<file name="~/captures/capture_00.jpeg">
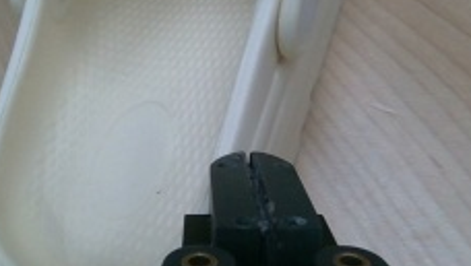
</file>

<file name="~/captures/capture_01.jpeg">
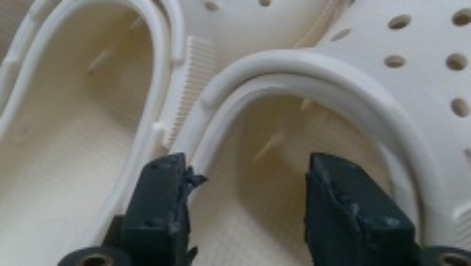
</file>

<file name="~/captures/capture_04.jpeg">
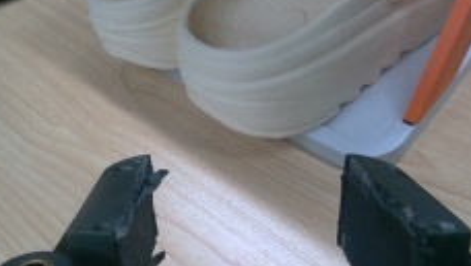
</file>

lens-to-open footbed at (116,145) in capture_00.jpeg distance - 17.3 cm
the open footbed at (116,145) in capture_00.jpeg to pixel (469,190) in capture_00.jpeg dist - 12.5 cm
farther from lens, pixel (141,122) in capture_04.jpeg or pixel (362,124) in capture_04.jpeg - pixel (141,122) in capture_04.jpeg
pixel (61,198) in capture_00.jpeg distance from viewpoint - 16.4 cm
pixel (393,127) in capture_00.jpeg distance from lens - 16.1 cm
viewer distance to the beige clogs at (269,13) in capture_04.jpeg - 24.3 cm
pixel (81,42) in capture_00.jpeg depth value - 19.1 cm
